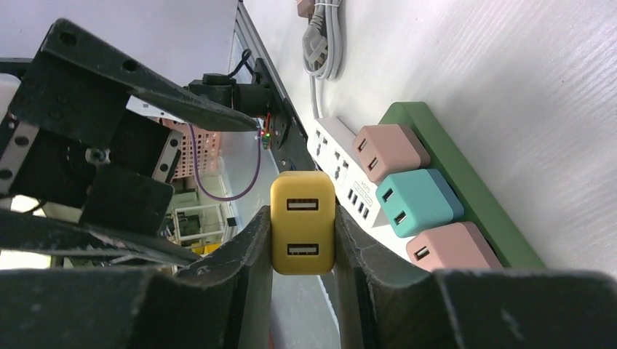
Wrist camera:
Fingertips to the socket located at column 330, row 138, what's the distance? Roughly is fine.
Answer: 223 millimeters
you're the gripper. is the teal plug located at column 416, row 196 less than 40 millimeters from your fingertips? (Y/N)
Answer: N
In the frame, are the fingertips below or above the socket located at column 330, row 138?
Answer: below
